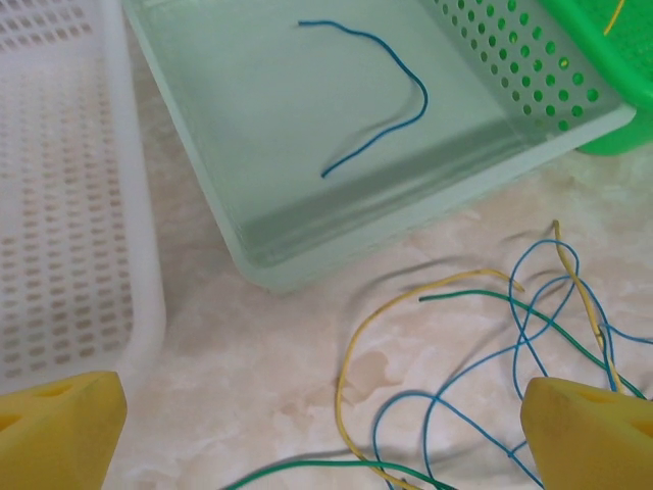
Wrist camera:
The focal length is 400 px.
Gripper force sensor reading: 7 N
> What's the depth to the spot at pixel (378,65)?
about 13.6 in
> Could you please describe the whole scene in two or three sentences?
Several plastic containers sit on a pale, marbled surface, and one of them has a single wire inside. Loose blue, green and yellow wires lie tangled on the surface nearby. Two yellow gripper fingers are visible at the lower corners of the photo.
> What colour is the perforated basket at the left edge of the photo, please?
The basket at the left edge is white.
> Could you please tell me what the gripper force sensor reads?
The gripper force sensor reads 7 N.
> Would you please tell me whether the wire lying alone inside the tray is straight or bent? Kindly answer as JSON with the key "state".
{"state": "bent"}
